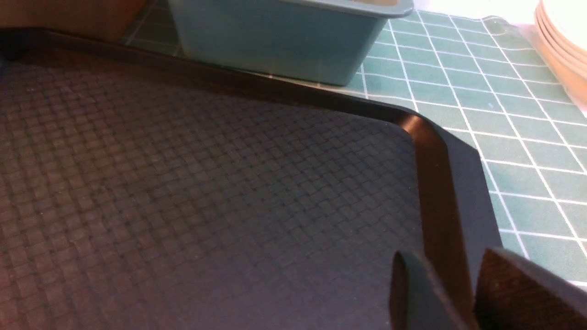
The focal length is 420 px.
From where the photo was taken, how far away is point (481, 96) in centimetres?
43.8

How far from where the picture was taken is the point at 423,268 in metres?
0.10

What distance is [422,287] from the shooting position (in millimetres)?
91

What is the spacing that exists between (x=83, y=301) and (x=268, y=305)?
0.306 ft

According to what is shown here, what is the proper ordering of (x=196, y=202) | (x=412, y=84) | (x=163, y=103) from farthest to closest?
(x=412, y=84)
(x=163, y=103)
(x=196, y=202)

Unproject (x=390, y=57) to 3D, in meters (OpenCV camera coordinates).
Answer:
(0.100, -0.130, 0.471)

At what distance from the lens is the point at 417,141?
35.1 cm

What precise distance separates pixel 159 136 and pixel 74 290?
129mm

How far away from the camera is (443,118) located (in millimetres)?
396

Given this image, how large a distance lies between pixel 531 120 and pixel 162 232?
1.207ft

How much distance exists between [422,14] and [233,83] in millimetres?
343

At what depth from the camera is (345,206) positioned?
287mm

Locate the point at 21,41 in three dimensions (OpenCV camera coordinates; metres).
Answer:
(-0.244, -0.114, 0.362)

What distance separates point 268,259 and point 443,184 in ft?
0.44

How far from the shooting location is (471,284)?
0.737 ft

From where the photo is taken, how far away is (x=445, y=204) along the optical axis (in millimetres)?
281

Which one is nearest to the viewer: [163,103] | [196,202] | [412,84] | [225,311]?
[225,311]

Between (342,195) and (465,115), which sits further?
(465,115)

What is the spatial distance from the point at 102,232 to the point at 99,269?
0.082 ft

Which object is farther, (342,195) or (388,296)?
(342,195)

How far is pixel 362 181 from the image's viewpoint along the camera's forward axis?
308 mm

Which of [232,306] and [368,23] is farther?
[368,23]

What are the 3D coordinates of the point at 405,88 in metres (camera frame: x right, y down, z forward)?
(0.106, -0.087, 0.427)
